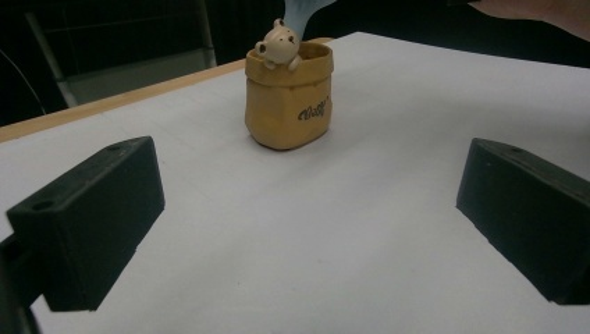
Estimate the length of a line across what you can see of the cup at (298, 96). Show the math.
Physical size ≈ 7.4 cm
Opposite edges: (246, 96), (330, 96)
Apparent size = 330 - 246 = 84 px
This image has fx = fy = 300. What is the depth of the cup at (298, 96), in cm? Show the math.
Distance = focal length · physical size / apparent size = 300 · 7.4 / 84 = 26.4 cm
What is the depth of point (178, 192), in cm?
23.1
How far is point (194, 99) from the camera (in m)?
0.379
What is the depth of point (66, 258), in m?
0.056
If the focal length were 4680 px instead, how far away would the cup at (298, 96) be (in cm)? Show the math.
Distance = focal length · physical size / apparent size = 4680 · 7.4 / 84 = 412.3 cm
